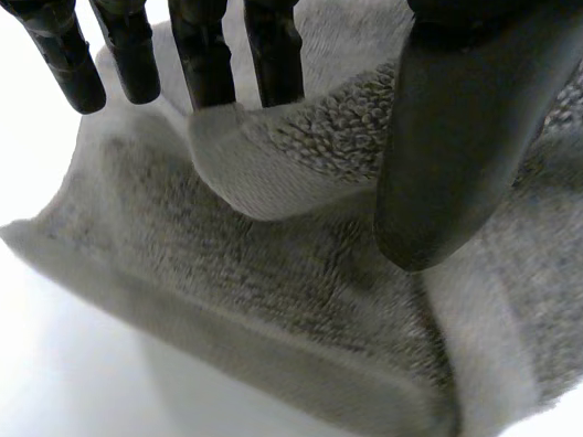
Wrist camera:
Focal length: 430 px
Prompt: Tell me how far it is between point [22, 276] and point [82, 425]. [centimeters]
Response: 8.0 cm

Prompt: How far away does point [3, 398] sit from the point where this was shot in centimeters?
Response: 14.9 cm

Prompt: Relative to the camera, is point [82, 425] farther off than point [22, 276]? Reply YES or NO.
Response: NO

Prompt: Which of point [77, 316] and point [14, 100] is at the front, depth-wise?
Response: point [77, 316]

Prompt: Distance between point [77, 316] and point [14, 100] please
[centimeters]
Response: 22.4 cm

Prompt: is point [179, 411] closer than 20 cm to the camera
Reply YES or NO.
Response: YES

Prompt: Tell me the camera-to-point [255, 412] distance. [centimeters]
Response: 12.6 cm

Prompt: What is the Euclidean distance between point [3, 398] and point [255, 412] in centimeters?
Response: 9.6 cm

